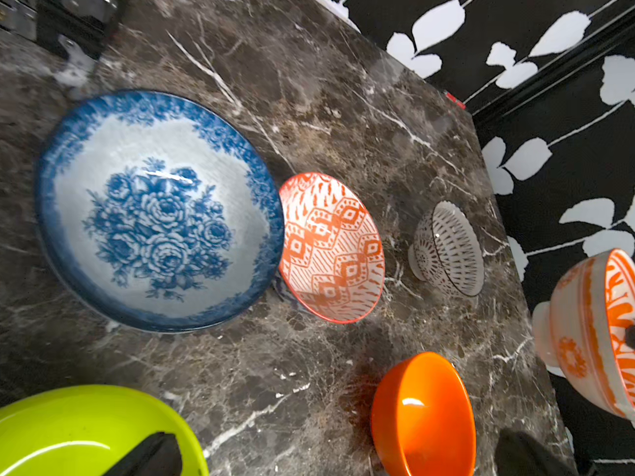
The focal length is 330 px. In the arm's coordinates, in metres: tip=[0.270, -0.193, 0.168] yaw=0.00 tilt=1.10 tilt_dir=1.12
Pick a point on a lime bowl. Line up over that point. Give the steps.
Lime bowl: at (2, 473)
Going straight down, the gripper lands at: (202, 441)
Gap right in the image ≈ -0.072 m
Gap up in the image ≈ -0.012 m
Image right, in the arm's axes = (cos(yaw), sin(yaw)) = (cos(0.00), sin(0.00)) = (1.000, 0.000)
Image up, in the arm's axes = (-sin(yaw), cos(yaw)) = (0.000, 1.000)
Move = gap right · image right + gap up · image up = -0.072 · (1.000, 0.000) + (-0.012) · (0.000, 1.000) = (-0.072, -0.012) m
Target = tip + move = (0.270, -0.193) + (-0.072, -0.012) = (0.198, -0.205) m
Length of the move = √((-0.072)² + (-0.012)²) = 0.073 m
Already lined up (within 0.02 m)? 0.073 ≥ 0.02, so no
